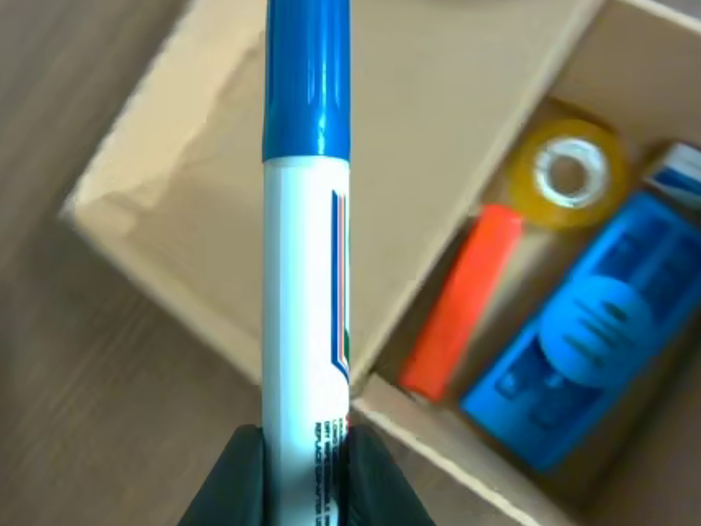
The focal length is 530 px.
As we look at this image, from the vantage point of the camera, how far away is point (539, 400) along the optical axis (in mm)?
281

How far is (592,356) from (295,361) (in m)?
0.226

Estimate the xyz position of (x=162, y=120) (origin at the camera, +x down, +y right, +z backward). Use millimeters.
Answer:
(-65, -86, -236)

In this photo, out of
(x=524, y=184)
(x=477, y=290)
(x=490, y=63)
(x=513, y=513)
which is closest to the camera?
(x=513, y=513)

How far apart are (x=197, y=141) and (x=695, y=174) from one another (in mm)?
240

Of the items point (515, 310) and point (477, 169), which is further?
point (515, 310)

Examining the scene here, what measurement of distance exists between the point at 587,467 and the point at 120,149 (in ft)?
0.919

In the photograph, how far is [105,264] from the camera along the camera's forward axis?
1.072 feet

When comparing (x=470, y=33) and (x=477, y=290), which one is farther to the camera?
(x=477, y=290)

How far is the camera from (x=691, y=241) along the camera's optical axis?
27.4cm

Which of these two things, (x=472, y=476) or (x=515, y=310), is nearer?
(x=472, y=476)

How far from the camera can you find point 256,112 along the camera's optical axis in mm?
245

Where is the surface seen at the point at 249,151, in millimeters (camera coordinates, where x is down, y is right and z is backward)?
(-51, -47, -241)

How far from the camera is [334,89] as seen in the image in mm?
83

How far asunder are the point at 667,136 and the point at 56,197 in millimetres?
356

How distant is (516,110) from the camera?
0.684ft

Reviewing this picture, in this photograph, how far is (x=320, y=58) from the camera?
82 millimetres

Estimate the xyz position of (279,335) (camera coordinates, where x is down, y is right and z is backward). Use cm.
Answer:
(1.1, -1.1, -8.2)

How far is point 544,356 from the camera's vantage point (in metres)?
0.277

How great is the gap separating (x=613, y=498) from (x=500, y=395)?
69 mm

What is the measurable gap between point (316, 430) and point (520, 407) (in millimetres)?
229

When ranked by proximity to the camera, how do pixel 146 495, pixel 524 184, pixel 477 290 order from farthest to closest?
pixel 146 495
pixel 524 184
pixel 477 290

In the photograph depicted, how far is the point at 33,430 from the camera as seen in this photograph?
323 millimetres
